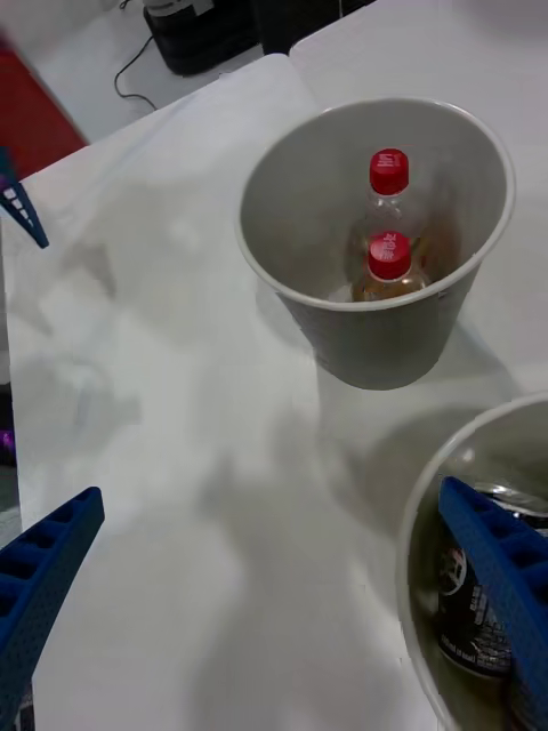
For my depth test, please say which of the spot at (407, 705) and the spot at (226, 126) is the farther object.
the spot at (226, 126)

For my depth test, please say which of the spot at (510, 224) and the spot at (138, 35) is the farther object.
the spot at (138, 35)

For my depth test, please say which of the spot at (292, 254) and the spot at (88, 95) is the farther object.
the spot at (88, 95)

